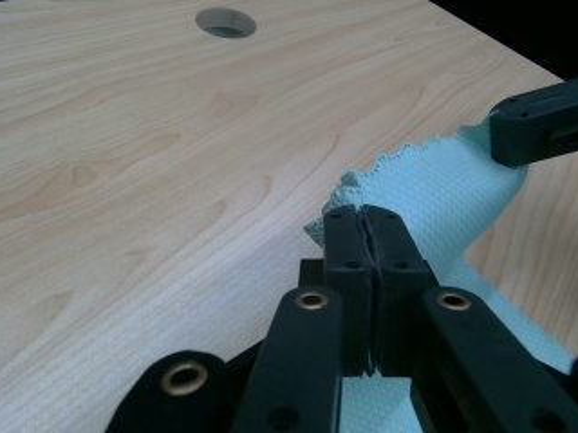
Does the camera see the cloth at 452,193 from a shorter distance than point 121,78? (Y/N)
Y
I'd like the distance from the camera to point 91,62.
10.7 inches
Let me know the depth of point 232,188.
8.8 inches
Tell me how far into the scene point 318,101 sits, measured from the camera.
11.3 inches
Less than 6 inches between the lens and point 242,80? (Y/N)
N
Is point 316,168 less than 4 inches from the camera? (Y/N)
N
